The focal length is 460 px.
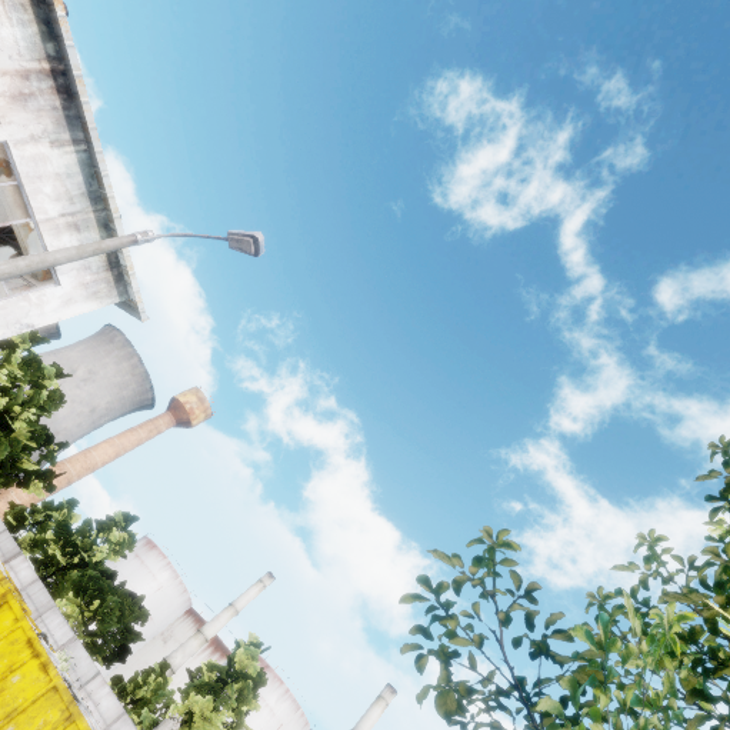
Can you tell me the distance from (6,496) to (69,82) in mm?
80166

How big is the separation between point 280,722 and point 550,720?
5907 centimetres

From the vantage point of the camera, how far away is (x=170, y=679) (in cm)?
3363

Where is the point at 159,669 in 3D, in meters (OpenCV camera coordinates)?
(-16.28, 24.07, 33.21)

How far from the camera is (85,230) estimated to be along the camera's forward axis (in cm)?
1325

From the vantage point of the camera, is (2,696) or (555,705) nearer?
(555,705)

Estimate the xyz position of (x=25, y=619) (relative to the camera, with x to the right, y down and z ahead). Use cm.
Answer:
(-1527, 1143, 1872)

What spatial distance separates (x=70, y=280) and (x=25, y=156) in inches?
130

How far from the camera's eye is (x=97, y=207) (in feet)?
43.8

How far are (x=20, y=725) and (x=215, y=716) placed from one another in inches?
405

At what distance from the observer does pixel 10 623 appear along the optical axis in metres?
18.6

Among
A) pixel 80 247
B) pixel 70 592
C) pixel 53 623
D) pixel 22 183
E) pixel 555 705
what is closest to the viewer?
pixel 555 705

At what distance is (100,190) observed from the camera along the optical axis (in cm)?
1321

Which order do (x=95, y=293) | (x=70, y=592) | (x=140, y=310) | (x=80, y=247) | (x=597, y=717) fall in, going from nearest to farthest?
(x=597, y=717)
(x=80, y=247)
(x=95, y=293)
(x=140, y=310)
(x=70, y=592)

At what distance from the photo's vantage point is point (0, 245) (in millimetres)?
18335

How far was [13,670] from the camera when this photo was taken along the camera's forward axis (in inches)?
666

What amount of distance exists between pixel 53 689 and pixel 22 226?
57.4ft

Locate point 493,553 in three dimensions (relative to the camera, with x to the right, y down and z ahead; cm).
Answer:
(78, 118, 278)

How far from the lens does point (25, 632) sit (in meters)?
18.3

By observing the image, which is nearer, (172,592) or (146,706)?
(146,706)

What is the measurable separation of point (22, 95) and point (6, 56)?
750 millimetres

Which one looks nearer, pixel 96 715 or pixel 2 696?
pixel 2 696

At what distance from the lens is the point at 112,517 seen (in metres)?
35.5
